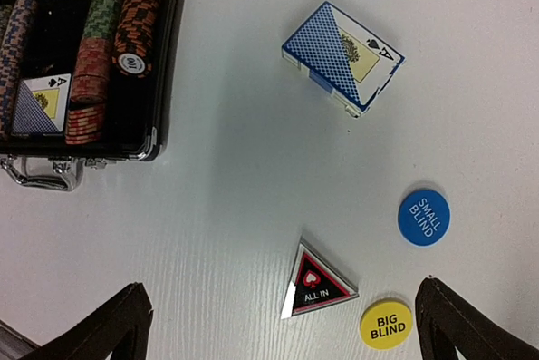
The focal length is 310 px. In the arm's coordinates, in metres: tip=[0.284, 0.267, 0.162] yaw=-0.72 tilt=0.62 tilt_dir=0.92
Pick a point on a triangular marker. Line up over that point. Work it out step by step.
Triangular marker: pixel (317, 287)
Where the gripper would land: (290, 238)
Gap right in the image ≈ 0.022 m
Gap up in the image ≈ -0.042 m
Image right, in the arm's axes = (cos(yaw), sin(yaw)) = (cos(-0.72), sin(-0.72)) = (0.752, -0.659)
Image up, in the arm's axes = (-sin(yaw), cos(yaw)) = (0.659, 0.752)
Move = gap right * image right + gap up * image up = 0.022 * (0.752, -0.659) + (-0.042) * (0.659, 0.752) = (-0.011, -0.046) m
Goal = tip + move = (0.284, 0.267) + (-0.011, -0.046) = (0.273, 0.221) m
Length of the move = sqrt((-0.011)^2 + (-0.046)^2) = 0.047 m
Already lined up (within 0.02 m)? 0.047 >= 0.02, so no
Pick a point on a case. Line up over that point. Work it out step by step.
Case: pixel (133, 134)
Where the gripper would land: (290, 238)
Gap right in the image ≈ -0.136 m
Gap up in the image ≈ 0.088 m
Image right, in the arm's axes = (cos(yaw), sin(yaw)) = (cos(-0.72), sin(-0.72)) = (0.752, -0.659)
Image up, in the arm's axes = (-sin(yaw), cos(yaw)) = (0.659, 0.752)
Move = gap right * image right + gap up * image up = -0.136 * (0.752, -0.659) + 0.088 * (0.659, 0.752) = (-0.044, 0.156) m
Goal = tip + move = (0.284, 0.267) + (-0.044, 0.156) = (0.240, 0.423) m
Length of the move = sqrt((-0.044)^2 + 0.156^2) = 0.162 m
Already lined up (within 0.02 m)? 0.162 >= 0.02, so no
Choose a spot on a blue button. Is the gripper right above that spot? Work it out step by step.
Blue button: pixel (423, 213)
Where the gripper would land: (290, 238)
Gap right in the image ≈ 0.117 m
Gap up in the image ≈ 0.017 m
Image right, in the arm's axes = (cos(yaw), sin(yaw)) = (cos(-0.72), sin(-0.72)) = (0.752, -0.659)
Image up, in the arm's axes = (-sin(yaw), cos(yaw)) = (0.659, 0.752)
Move = gap right * image right + gap up * image up = 0.117 * (0.752, -0.659) + 0.017 * (0.659, 0.752) = (0.099, -0.064) m
Goal = tip + move = (0.284, 0.267) + (0.099, -0.064) = (0.383, 0.203) m
Length of the move = sqrt(0.099^2 + (-0.064)^2) = 0.118 m
Lined up (within 0.02 m)? 0.118 >= 0.02, so no
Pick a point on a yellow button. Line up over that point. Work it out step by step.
Yellow button: pixel (387, 322)
Where the gripper would land: (290, 238)
Gap right in the image ≈ 0.086 m
Gap up in the image ≈ -0.081 m
Image right, in the arm's axes = (cos(yaw), sin(yaw)) = (cos(-0.72), sin(-0.72)) = (0.752, -0.659)
Image up, in the arm's axes = (-sin(yaw), cos(yaw)) = (0.659, 0.752)
Move = gap right * image right + gap up * image up = 0.086 * (0.752, -0.659) + (-0.081) * (0.659, 0.752) = (0.011, -0.118) m
Goal = tip + move = (0.284, 0.267) + (0.011, -0.118) = (0.295, 0.149) m
Length of the move = sqrt(0.011^2 + (-0.118)^2) = 0.119 m
Already lined up (within 0.02 m)? 0.119 >= 0.02, so no
